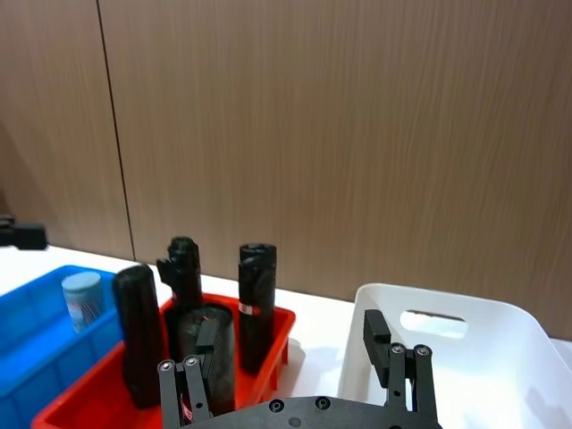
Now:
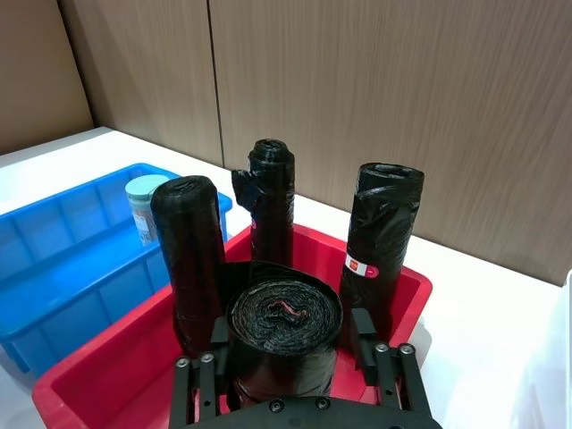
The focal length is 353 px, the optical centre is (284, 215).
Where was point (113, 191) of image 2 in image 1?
[44, 291]
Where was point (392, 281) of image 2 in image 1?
[269, 315]
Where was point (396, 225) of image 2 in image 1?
[264, 279]
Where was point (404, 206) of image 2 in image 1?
[267, 267]
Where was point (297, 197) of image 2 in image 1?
[201, 274]
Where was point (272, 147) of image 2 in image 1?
[183, 242]
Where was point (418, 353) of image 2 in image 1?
[297, 365]
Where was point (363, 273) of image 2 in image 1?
[250, 312]
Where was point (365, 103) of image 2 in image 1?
[242, 202]
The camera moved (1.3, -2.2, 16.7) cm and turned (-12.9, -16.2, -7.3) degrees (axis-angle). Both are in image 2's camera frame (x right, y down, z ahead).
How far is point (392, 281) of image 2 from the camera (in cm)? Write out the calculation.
Same point in image 1: (269, 315)
Lens distortion: small
Corrected for the turn = (269, 315) rotated by (12.9, 16.2, 7.3) degrees = (362, 238)
Parallax in y = 238 - 281 = -43 px
Pixels from centre = 238 - 215 = 23 px
Depth = (focal length * move down - pixels from centre * move ahead) / parallax = (353 * (-2.2) - 23 * 16.7) / (-43) = (-776.6 - 384.1) / (-43) = -1160.7 / (-43) = 27.0 cm
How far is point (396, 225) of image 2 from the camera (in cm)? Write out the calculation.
Same point in image 1: (264, 279)
Lens distortion: small
Corrected for the turn = (264, 279) rotated by (12.9, 16.2, 7.3) degrees = (362, 202)
Parallax in x = 362 - 396 = -34 px
Pixels from centre = 362 - 284 = 78 px
Depth = (focal length * move right - pixels from centre * move ahead) / parallax = (353 * 1.3 - 78 * 16.7) / (-34) = (458.9 - 1302.6) / (-34) = -843.7 / (-34) = 24.8 cm
